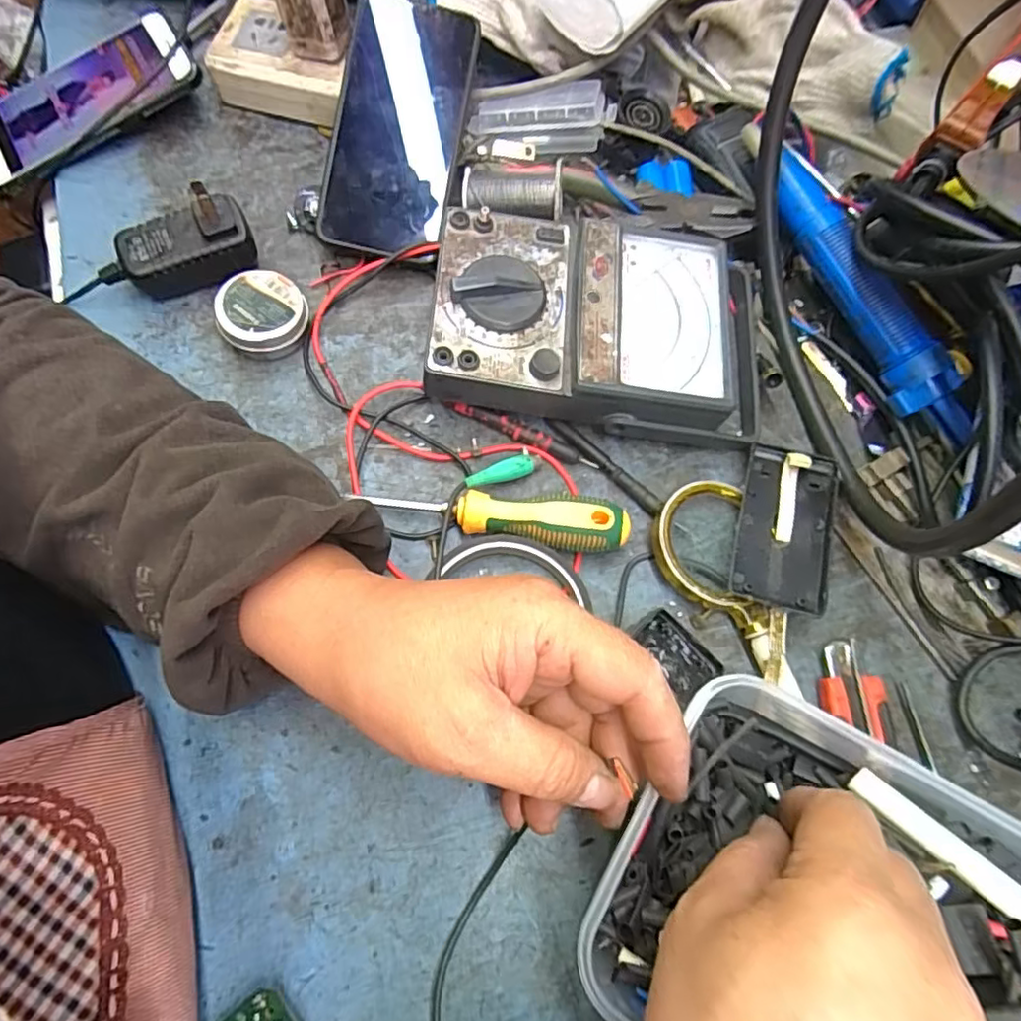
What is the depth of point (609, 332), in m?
0.327
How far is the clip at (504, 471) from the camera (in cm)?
33.7
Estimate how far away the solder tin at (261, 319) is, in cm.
36.1
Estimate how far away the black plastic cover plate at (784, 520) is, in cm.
32.3
